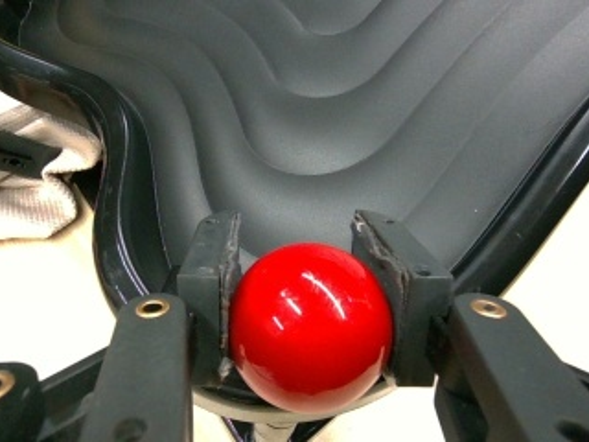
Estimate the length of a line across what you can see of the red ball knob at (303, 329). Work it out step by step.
Actual span ≈ 3.1 cm
Edges: (229, 329), (392, 329)
Span in the image = 392 − 229 = 163 px
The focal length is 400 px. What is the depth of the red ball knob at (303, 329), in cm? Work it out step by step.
Distance from the camera = focal length × actual span ÷ span in the image = 400 × 3.1 ÷ 163 = 7.6 cm
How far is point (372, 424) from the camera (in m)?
0.20
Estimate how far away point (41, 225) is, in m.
0.25
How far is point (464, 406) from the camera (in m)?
0.07
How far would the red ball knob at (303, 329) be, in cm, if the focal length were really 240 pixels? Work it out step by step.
Distance from the camera = focal length × actual span ÷ span in the image = 240 × 3.1 ÷ 163 = 4.6 cm
